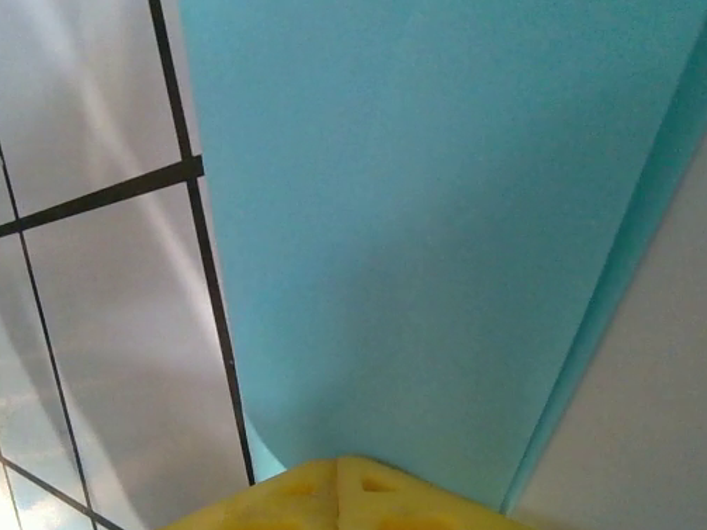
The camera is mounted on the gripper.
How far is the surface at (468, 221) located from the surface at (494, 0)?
about 1.0 in
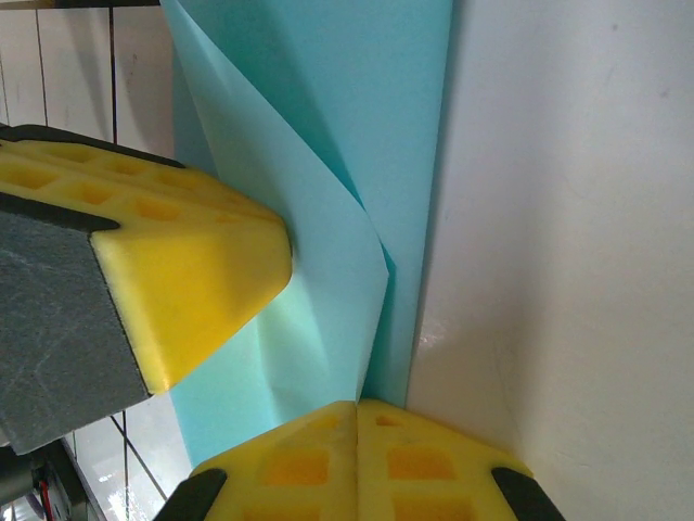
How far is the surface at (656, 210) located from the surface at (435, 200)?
about 1.2 in
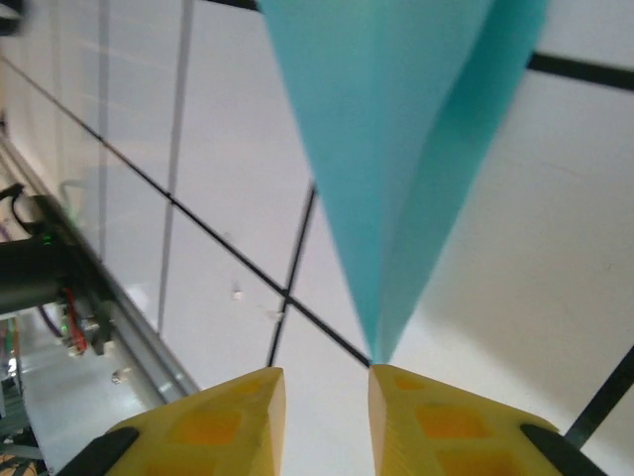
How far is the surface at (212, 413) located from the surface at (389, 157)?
about 3.2 in
